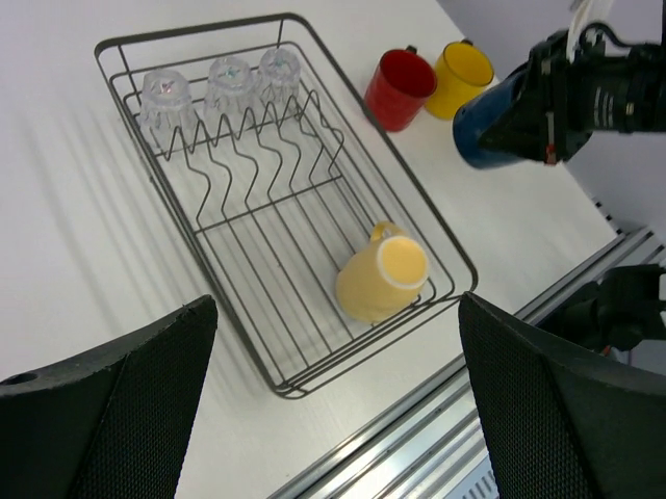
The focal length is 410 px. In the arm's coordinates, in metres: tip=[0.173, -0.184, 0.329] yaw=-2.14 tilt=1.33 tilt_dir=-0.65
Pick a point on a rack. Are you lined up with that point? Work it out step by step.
Rack: at (274, 194)
Going straight down, the gripper lands at: (245, 393)
Offset right in the picture: about 0.013 m
Offset up in the picture: about 0.242 m
Picture right, in the arm's axes = (cos(yaw), sin(yaw)) = (cos(-2.14), sin(-2.14)) = (-0.539, -0.842)
Picture up, in the arm's axes = (-sin(yaw), cos(yaw)) = (0.842, -0.539)
Move = offset right * picture right + offset up * picture up = 0.013 * (-0.539, -0.842) + 0.242 * (0.842, -0.539) = (0.197, -0.141) m
New position = tip + move = (0.173, -0.184) + (0.197, -0.141) = (0.370, -0.325) m
Length of the move = sqrt(0.197^2 + (-0.141)^2) = 0.242 m
Lined up (within 0.02 m)? 0.242 >= 0.02, so no
